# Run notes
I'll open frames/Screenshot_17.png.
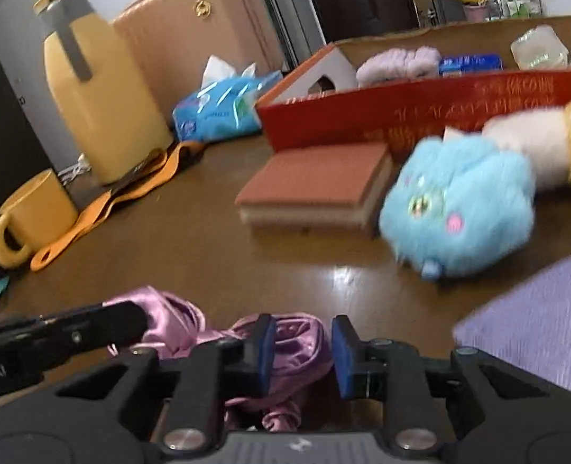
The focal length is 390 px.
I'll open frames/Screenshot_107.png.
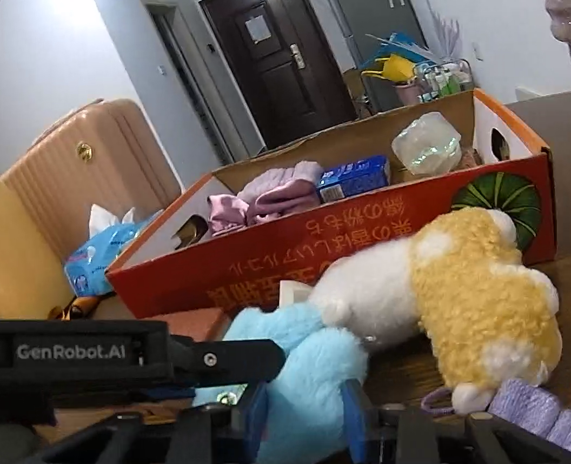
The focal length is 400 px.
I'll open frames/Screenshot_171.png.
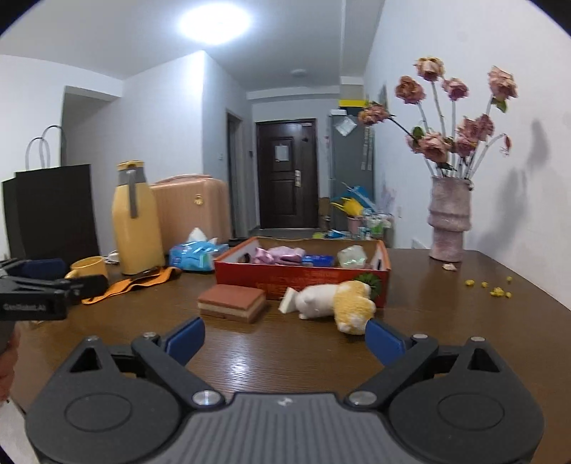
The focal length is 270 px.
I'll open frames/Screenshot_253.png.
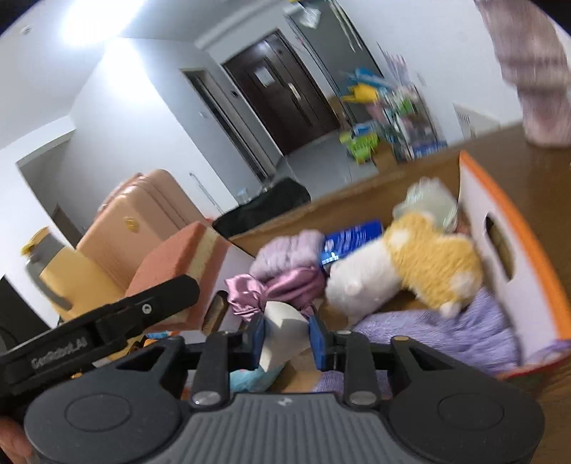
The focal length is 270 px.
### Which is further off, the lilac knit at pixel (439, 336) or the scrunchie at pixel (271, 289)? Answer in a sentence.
For the lilac knit at pixel (439, 336) versus the scrunchie at pixel (271, 289), the deeper object is the scrunchie.

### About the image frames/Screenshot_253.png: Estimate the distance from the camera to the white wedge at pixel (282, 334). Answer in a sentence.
Looking through the camera, the white wedge at pixel (282, 334) is about 12.9 centimeters away.

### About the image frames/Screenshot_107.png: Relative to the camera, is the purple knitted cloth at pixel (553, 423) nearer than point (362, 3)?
yes

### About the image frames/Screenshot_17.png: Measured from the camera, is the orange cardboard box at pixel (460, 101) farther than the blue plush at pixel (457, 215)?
yes

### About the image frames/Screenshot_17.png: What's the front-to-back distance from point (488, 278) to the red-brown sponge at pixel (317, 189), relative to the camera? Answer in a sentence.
The difference in camera distance, the red-brown sponge at pixel (317, 189) minus point (488, 278), is 7.1 centimeters.

